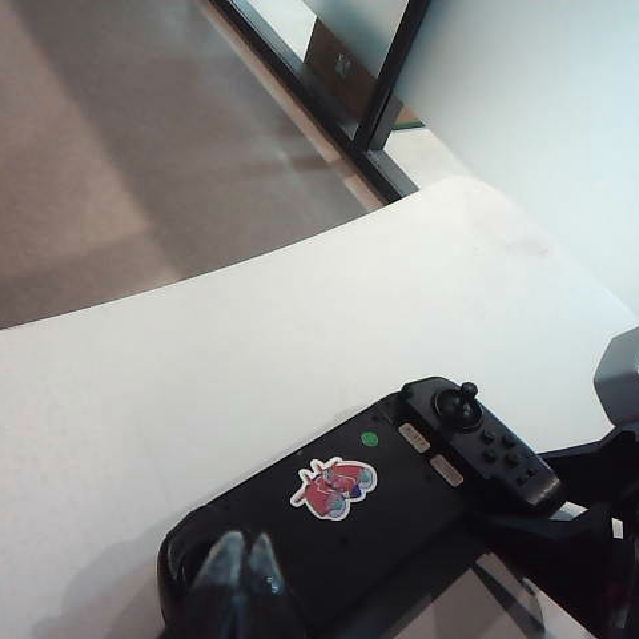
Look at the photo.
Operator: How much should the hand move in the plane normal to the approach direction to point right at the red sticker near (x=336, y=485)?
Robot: right 25 millimetres, then down 153 millimetres
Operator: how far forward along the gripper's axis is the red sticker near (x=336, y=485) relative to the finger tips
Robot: about 175 millimetres
